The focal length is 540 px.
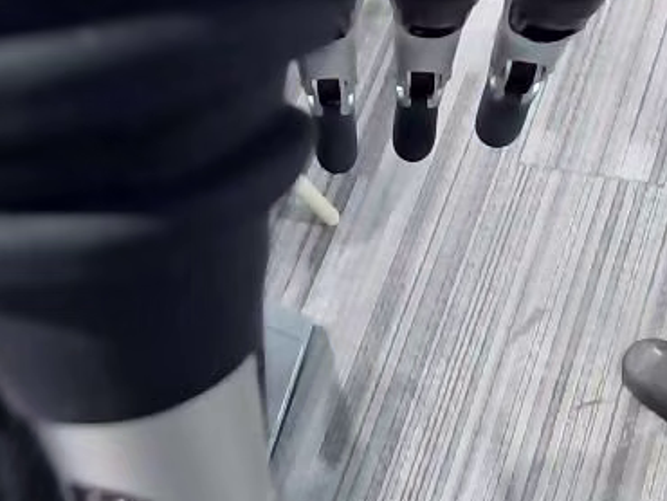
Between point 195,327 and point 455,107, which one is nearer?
point 195,327

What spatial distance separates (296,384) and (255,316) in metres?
0.64

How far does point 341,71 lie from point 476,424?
20.51 inches

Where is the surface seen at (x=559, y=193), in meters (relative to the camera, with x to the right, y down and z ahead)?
(0.266, -0.067, 0.616)

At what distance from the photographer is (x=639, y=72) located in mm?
611

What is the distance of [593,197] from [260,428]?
0.60 m

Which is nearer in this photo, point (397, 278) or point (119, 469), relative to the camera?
point (119, 469)

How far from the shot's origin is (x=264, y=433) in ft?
0.31

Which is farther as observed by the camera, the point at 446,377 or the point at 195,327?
the point at 446,377

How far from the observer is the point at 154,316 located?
0.07 m

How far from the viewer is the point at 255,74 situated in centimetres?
5.6

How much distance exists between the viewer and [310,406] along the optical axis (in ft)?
2.27

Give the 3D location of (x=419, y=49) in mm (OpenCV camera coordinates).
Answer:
(21, -50, 131)

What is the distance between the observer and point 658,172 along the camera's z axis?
0.57 meters

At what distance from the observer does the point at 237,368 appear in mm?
79

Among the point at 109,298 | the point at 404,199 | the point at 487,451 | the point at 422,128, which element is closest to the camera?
the point at 109,298

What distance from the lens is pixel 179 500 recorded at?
80 mm

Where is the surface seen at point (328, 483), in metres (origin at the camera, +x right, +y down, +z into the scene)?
(-0.003, 0.264, 0.652)

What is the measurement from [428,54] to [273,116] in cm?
8.5

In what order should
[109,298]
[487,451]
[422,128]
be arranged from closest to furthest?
1. [109,298]
2. [422,128]
3. [487,451]

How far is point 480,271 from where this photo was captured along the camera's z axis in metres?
0.64

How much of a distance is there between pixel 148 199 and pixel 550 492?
0.58 metres

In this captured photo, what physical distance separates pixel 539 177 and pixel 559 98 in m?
0.11
